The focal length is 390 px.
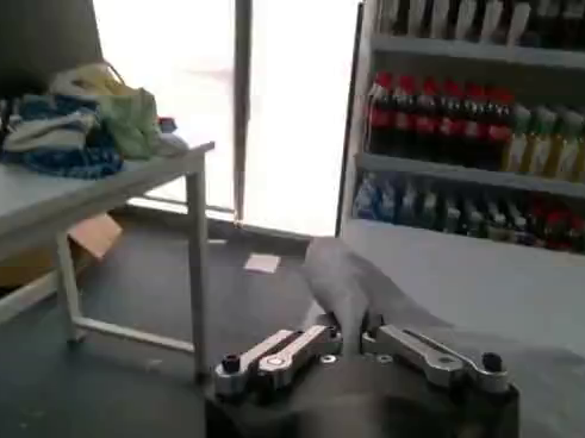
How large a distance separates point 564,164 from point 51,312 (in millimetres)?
1865

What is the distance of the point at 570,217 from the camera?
118.1 cm

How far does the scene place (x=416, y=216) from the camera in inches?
50.72

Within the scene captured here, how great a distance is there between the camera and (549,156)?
113.0cm

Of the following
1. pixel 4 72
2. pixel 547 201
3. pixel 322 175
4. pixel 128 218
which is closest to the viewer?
pixel 4 72

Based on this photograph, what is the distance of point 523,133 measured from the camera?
113.2 centimetres

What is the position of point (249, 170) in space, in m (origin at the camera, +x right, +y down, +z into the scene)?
(-0.224, -0.258, 2.142)

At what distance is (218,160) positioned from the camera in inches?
86.10

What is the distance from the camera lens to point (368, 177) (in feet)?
5.040

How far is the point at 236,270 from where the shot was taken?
198.1cm

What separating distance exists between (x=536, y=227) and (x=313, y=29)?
128.3 centimetres

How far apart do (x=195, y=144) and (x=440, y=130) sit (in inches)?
28.71

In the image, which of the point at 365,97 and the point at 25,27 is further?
the point at 365,97

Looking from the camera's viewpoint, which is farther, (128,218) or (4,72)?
(128,218)

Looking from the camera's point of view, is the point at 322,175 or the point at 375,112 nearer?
the point at 375,112

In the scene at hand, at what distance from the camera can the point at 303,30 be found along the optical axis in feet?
5.972

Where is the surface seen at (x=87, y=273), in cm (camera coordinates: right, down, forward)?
(-94.2, 25.2, 189.2)

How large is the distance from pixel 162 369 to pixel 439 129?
3.888 ft

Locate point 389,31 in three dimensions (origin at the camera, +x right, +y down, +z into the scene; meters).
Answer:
(0.294, -0.568, 1.172)

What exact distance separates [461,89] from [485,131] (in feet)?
0.599

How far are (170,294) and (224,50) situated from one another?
3.923 ft

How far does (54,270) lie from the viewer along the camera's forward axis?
4.342 ft

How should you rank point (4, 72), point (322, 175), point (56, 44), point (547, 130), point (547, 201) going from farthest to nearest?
point (322, 175) > point (547, 201) > point (547, 130) > point (56, 44) > point (4, 72)
